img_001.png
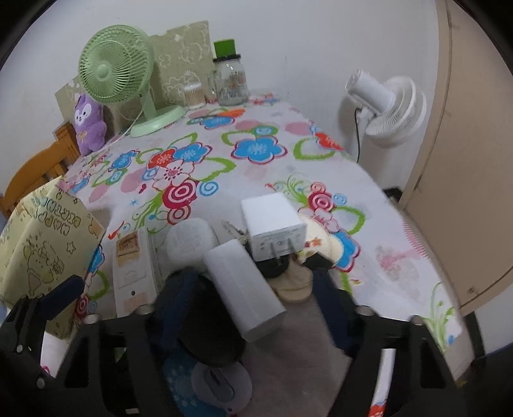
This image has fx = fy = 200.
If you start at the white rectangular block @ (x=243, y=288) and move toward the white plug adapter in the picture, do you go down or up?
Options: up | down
up
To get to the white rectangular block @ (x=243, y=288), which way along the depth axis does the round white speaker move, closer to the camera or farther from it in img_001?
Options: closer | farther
closer
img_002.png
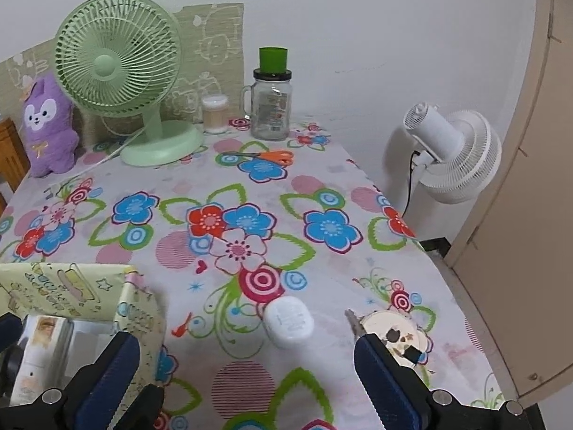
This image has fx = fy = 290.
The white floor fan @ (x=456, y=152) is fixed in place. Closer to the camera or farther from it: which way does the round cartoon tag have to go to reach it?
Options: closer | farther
farther
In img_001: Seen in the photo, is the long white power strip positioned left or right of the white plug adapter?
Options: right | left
left
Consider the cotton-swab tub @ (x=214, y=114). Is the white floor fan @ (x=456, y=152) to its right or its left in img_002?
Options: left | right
right
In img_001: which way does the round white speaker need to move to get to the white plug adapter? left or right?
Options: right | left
right
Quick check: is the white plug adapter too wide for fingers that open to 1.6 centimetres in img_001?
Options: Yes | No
Yes
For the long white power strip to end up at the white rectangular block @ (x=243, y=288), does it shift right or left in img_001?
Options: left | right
right
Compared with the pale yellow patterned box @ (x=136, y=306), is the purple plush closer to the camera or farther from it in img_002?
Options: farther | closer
farther
